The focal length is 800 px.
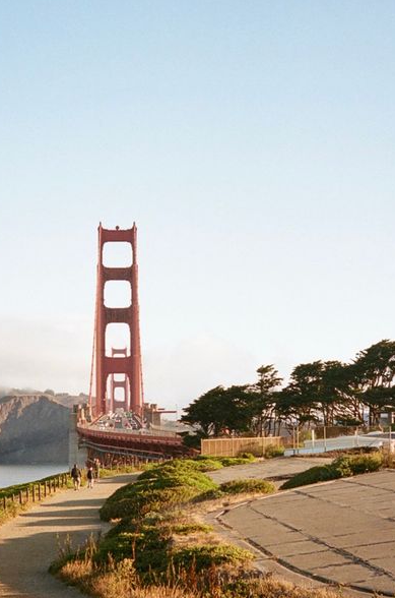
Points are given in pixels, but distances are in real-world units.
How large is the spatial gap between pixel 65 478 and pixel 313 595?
33371 millimetres

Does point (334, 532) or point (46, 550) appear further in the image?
point (46, 550)

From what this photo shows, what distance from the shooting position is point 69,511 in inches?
942

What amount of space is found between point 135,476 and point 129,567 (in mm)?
26649

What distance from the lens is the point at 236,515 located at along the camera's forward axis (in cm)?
1436

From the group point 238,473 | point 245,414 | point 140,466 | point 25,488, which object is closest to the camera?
point 238,473

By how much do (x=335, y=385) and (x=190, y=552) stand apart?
52.1m

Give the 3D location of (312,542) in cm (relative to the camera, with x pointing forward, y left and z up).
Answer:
(1082, -157, -333)

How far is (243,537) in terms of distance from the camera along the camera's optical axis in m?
12.0

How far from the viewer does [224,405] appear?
60970 mm

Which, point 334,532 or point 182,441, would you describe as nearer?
point 334,532

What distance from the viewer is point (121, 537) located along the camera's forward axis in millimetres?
13416

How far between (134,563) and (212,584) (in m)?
2.29

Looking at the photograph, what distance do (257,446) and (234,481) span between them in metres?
21.3

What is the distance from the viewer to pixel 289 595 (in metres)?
8.17

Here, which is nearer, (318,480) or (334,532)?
(334,532)

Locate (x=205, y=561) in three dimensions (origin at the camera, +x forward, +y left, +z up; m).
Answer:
(10.14, -0.11, -3.40)

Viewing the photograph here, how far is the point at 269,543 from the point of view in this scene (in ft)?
36.8

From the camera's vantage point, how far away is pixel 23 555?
15305mm

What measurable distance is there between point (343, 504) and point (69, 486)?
80.2 feet

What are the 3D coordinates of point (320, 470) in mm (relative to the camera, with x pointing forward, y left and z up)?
(18111, -2785, -3907)

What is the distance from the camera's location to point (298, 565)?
9.59 m

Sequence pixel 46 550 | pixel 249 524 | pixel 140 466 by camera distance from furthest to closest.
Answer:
pixel 140 466
pixel 46 550
pixel 249 524
